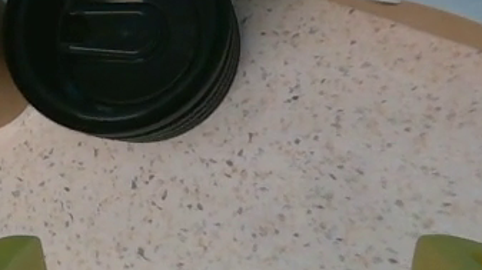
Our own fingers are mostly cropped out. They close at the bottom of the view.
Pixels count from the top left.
[request] Along the approach vector, what's the offset from the TCP to the black lid at 123,32? Round it.
[reply] 15 cm ahead.
[request] left/right distance from the fingertips to the black lid at 123,32
Round it.
[reply] Close to 4 cm left.
